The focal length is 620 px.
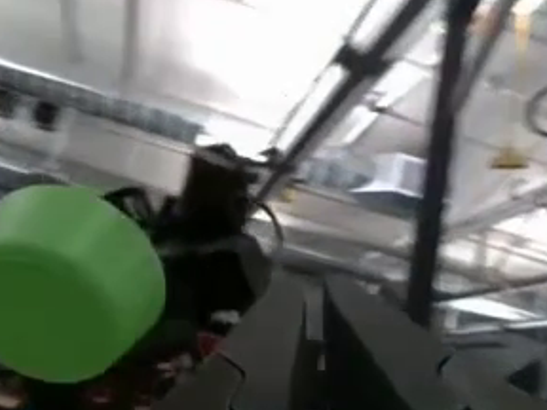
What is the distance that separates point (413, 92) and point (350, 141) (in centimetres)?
65.5

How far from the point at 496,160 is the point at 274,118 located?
4.796 feet

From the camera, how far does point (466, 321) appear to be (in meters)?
5.149

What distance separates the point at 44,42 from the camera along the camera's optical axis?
12.951 ft

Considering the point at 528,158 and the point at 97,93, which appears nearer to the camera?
the point at 528,158

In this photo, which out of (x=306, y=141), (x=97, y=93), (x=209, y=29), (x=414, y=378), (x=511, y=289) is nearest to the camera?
(x=414, y=378)

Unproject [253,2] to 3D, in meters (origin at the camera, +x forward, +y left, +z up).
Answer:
(3.257, 0.107, 1.075)

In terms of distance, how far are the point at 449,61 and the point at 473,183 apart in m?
2.500

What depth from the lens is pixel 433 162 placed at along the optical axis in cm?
175.4

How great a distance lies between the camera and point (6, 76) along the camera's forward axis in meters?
4.191

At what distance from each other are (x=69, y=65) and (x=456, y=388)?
440.8cm

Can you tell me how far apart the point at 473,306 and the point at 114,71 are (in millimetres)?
3303

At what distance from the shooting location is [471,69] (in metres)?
1.774

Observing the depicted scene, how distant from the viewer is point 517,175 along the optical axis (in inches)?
156.94

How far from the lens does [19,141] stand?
4.819 metres

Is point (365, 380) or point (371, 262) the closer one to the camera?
point (365, 380)

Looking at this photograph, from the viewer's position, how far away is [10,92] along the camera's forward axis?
436.5 cm

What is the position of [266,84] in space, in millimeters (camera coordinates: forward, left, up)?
(3863, 43, 758)

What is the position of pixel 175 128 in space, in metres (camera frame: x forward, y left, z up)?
(4.326, 0.690, 0.543)

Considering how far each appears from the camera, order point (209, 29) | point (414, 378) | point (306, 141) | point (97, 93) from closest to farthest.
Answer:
1. point (414, 378)
2. point (306, 141)
3. point (209, 29)
4. point (97, 93)

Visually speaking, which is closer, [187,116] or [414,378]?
[414,378]

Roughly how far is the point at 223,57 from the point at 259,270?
3.332 meters

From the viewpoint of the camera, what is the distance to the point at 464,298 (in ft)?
16.228
